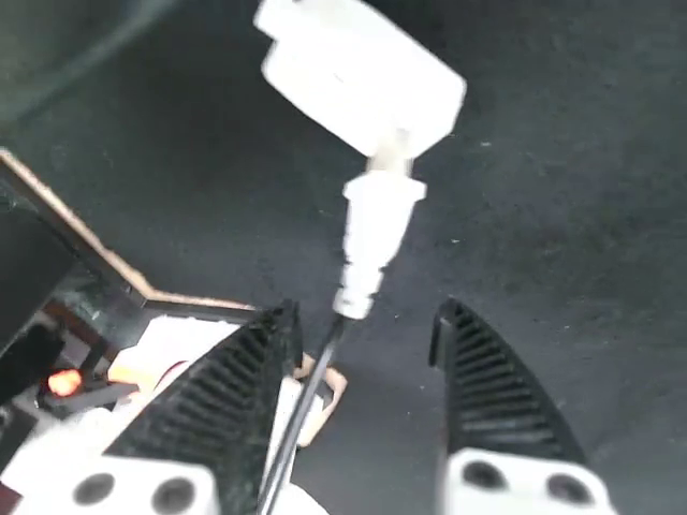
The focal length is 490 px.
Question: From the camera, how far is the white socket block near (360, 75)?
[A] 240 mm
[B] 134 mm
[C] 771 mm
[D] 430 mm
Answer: [B]

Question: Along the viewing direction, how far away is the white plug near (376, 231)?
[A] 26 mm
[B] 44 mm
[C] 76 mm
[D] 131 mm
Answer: [D]

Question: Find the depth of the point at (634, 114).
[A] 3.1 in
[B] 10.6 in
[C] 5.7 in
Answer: [C]

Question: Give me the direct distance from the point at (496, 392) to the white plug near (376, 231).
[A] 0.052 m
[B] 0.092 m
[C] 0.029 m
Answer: [A]

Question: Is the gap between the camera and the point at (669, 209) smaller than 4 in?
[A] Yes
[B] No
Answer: [B]

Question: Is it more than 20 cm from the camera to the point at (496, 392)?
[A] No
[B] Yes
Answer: [A]

